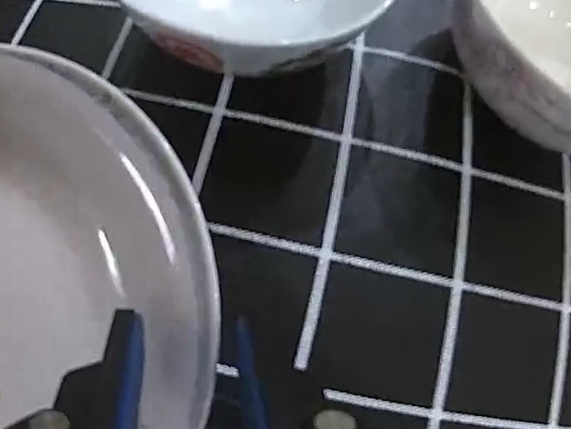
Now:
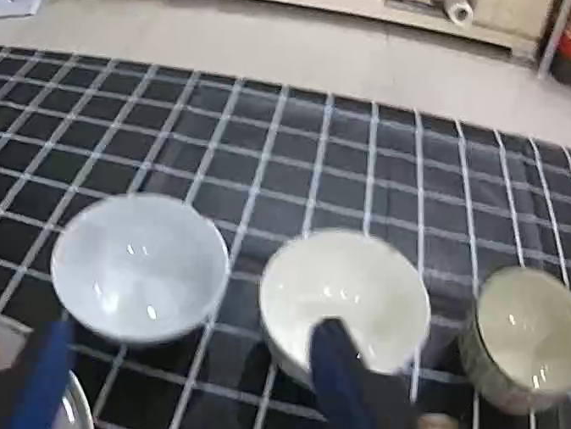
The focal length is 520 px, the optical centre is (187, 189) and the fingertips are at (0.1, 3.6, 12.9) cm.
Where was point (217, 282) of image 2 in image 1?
out of view
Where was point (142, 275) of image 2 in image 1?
out of view
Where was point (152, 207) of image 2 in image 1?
out of view
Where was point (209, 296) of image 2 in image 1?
out of view
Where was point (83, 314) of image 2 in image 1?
[158, 11]
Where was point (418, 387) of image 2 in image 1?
out of view
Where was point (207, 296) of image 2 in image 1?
out of view
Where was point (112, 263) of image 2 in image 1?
out of view
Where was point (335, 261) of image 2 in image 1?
out of view
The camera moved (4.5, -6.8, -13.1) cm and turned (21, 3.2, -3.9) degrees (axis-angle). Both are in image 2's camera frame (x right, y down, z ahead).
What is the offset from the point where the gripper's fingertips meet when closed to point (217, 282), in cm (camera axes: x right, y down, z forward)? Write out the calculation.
In image 1: out of view, so can't triangulate
Depth by eye ≈ 30.8 cm
Right of the camera = (x - centre x) × depth / focal length = (217 - 187) × 30.8 / 520 = 1.8 cm
Down from the camera = (y - centre y) × depth / focal length = (282 - 189) × 30.8 / 520 = 5.5 cm
Offset = (right, down, depth) - fingertips = (1.8, 5.5, 30.8) - (0.1, 3.6, 12.9) = (1.7, 1.9, 17.9) cm
If I closed now, would that point be between the fingertips? no
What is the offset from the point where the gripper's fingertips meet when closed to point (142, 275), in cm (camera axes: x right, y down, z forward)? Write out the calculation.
In image 1: out of view, so can't triangulate
Depth by eye ≈ 34.6 cm
Right of the camera = (x - centre x) × depth / focal length = (142 - 187) × 34.6 / 520 = -3.0 cm
Down from the camera = (y - centre y) × depth / focal length = (275 - 189) × 34.6 / 520 = 5.7 cm
Offset = (right, down, depth) - fingertips = (-3.0, 5.7, 34.6) - (0.1, 3.6, 12.9) = (-3.1, 2.1, 21.7) cm
If I closed now, would that point be between the fingertips? no
